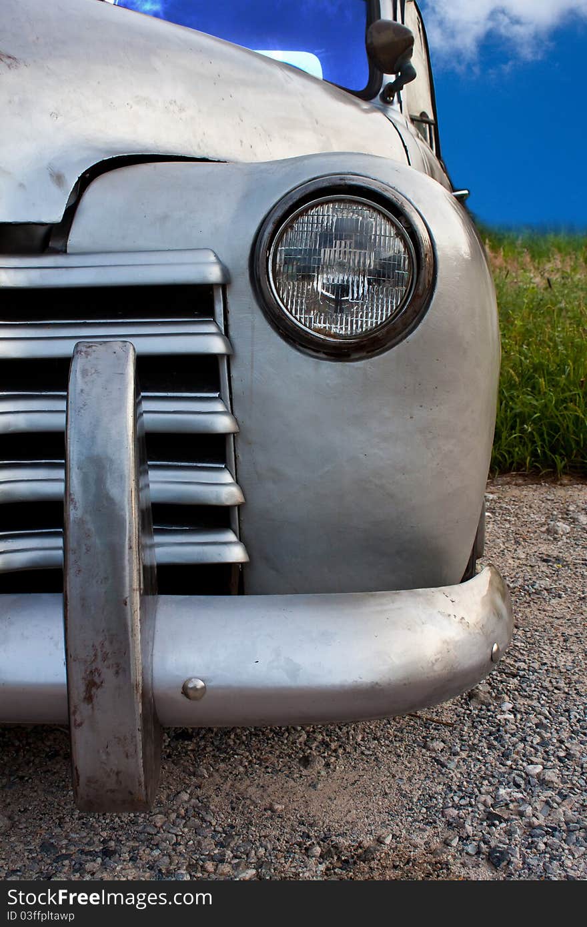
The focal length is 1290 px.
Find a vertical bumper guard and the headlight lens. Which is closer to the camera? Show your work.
Vertical bumper guard: at (109, 586), depth ~ 140.4 cm
Headlight lens: at (342, 267), depth ~ 156.9 cm
Comparison: 140.4 < 156.9
Closer to the camera: vertical bumper guard
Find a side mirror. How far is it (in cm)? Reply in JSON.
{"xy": [391, 54], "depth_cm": 230.7}
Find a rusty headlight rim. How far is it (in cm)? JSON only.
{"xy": [409, 233], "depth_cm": 157.2}
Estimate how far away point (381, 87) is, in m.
2.470
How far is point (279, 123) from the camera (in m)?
2.093
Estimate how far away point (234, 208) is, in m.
1.618
